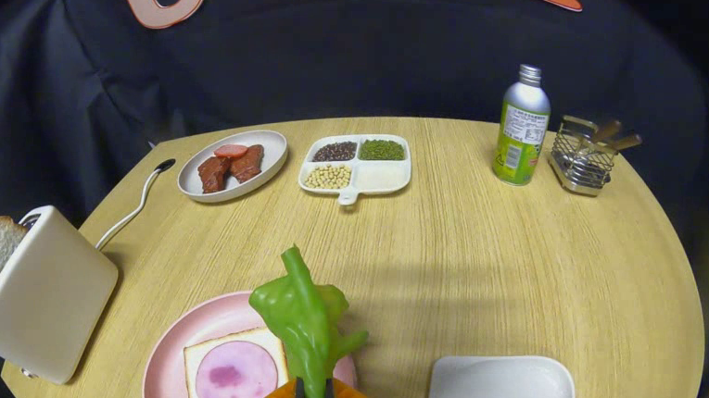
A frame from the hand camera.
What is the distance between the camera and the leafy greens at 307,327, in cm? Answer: around 13.9 centimetres
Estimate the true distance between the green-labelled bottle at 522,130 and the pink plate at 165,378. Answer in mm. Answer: around 501 millimetres
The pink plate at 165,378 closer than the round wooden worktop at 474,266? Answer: yes
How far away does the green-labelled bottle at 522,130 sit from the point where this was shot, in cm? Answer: around 33.0 centimetres
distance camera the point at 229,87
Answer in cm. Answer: around 73.7 centimetres
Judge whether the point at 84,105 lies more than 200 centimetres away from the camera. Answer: no
